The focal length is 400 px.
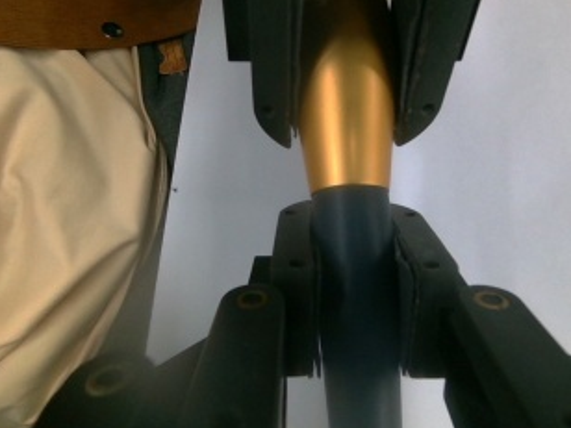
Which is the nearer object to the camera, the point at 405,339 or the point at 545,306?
the point at 405,339

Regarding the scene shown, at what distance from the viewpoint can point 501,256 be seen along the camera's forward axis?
153 millimetres

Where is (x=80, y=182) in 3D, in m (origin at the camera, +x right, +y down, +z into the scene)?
(-0.122, -0.019, 0.248)

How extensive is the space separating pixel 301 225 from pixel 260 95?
1.14 inches

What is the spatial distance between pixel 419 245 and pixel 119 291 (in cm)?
22.4

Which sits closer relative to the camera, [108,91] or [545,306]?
[545,306]

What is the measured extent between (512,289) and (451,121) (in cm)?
7.2

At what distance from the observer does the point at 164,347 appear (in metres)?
0.174

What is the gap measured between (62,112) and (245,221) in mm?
162

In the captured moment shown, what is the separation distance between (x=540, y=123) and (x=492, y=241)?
0.053 metres

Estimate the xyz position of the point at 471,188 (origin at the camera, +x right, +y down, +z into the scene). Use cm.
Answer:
(7.6, -1.1, 15.9)

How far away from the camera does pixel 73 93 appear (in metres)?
0.268

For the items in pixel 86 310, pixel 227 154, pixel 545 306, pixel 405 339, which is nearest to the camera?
pixel 405 339

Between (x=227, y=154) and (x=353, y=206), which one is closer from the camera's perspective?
(x=353, y=206)

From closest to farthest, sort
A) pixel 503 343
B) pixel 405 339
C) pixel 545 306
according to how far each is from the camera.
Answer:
pixel 503 343 → pixel 405 339 → pixel 545 306

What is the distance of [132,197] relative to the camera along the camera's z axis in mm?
256

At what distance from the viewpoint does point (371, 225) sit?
7.6cm

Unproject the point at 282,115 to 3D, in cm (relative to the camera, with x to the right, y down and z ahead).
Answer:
(0.0, -1.9, 7.9)

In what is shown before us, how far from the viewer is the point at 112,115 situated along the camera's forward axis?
0.271m

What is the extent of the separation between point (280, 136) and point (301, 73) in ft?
0.043

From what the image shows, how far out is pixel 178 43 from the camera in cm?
31.1

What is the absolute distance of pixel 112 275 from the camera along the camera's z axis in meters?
0.249

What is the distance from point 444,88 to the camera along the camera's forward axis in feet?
0.247
